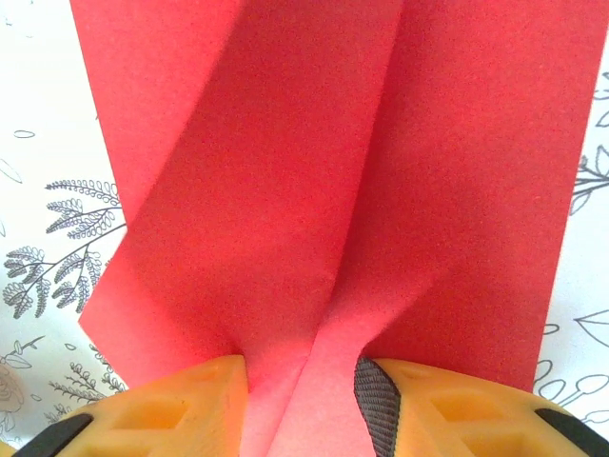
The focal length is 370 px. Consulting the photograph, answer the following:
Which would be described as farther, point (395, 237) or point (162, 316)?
point (162, 316)

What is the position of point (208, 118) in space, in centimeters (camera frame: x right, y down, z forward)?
(-2.0, -2.3, 7.7)

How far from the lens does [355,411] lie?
0.094m

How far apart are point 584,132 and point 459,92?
2.1cm

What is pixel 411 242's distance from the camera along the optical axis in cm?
7.3

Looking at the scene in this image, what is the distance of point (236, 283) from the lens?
0.286 feet

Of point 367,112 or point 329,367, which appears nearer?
point 367,112

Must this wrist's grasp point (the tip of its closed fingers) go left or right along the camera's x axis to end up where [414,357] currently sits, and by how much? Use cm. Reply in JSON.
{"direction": "right", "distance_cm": 2.3}

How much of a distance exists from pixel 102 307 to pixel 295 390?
5.7 cm

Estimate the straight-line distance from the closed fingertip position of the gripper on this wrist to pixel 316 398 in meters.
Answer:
0.009

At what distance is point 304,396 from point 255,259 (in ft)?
0.132

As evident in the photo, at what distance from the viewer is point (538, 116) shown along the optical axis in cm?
6.1

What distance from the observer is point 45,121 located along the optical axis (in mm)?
91

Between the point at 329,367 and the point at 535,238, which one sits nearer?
the point at 535,238

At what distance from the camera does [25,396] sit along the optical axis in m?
0.138

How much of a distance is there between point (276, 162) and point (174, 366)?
0.062 m

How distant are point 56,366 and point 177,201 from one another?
87 millimetres

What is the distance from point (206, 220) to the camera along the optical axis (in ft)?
0.276

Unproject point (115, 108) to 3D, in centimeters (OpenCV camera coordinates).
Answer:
(-4.3, -2.7, 8.3)

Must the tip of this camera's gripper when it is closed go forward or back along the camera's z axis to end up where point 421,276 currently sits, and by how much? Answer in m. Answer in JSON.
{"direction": "back", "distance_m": 0.018}

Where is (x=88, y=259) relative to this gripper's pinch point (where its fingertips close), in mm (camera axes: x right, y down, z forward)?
(-63, -27, 10)

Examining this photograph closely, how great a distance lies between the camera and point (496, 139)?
63 millimetres

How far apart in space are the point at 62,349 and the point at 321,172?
0.358 ft

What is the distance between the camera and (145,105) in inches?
3.16

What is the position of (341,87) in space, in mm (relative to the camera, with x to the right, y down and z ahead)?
(6, -26, 67)
